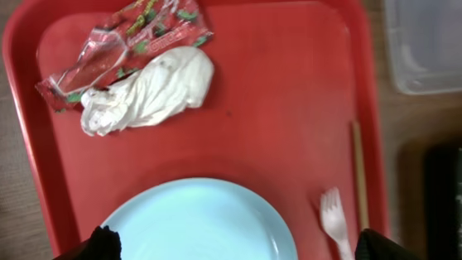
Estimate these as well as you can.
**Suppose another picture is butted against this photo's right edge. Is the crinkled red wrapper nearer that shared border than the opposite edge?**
No

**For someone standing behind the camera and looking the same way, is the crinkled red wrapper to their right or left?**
Left

